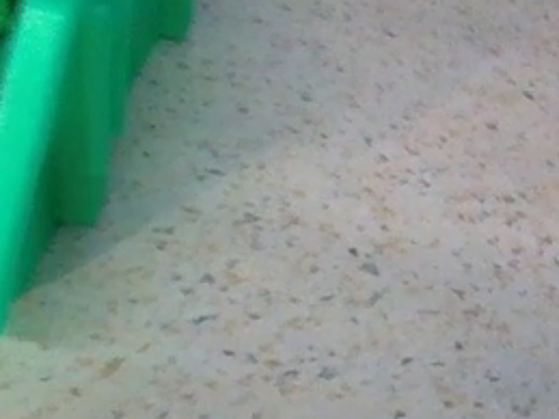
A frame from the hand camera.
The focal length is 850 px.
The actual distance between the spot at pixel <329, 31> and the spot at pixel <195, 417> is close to 6.4 inches.
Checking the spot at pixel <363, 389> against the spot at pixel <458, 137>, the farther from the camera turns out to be the spot at pixel <458, 137>.
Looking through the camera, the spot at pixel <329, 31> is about 12.2 inches away.
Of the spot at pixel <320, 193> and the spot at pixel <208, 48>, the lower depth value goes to the spot at pixel <320, 193>.
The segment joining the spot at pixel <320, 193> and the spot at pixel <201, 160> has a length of 1.4 inches.
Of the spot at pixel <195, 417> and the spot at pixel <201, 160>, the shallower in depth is the spot at pixel <195, 417>.
